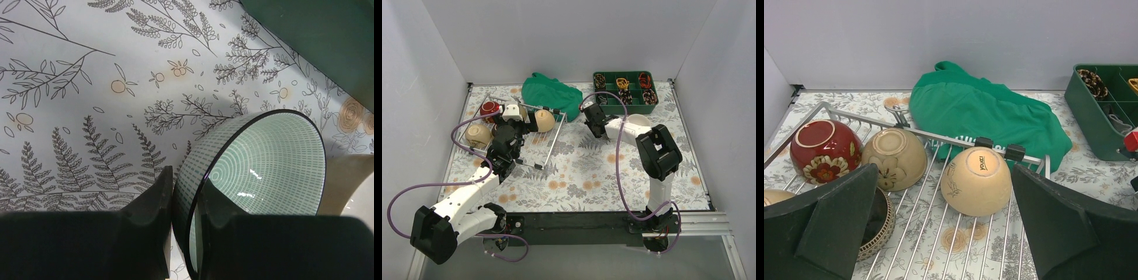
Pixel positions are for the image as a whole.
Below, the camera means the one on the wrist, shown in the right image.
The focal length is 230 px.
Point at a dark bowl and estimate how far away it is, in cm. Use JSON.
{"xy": [878, 224], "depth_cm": 29.5}
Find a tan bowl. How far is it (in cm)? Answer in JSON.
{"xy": [893, 157], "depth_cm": 33.9}
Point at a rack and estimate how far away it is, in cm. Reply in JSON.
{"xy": [939, 139], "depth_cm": 40.6}
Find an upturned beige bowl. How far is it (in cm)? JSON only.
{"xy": [977, 180], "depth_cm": 31.1}
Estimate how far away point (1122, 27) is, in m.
0.504
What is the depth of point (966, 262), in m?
0.339
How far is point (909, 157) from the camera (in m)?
0.350
